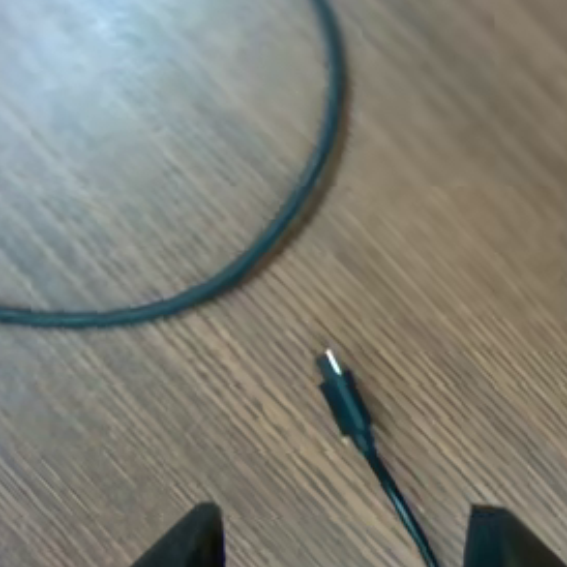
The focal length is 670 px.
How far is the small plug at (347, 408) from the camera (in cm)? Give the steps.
True span ≈ 3.1 cm
Edge pixels: (324, 353), (367, 454)
Span in the image = √((367 - 324)² + (454 - 353)²) = 110 px
Depth = focal length × true span / span in the image = 670 × 3.1 / 110 = 18.9 cm
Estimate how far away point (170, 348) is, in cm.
18.9
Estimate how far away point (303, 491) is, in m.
0.189
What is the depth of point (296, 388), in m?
0.190
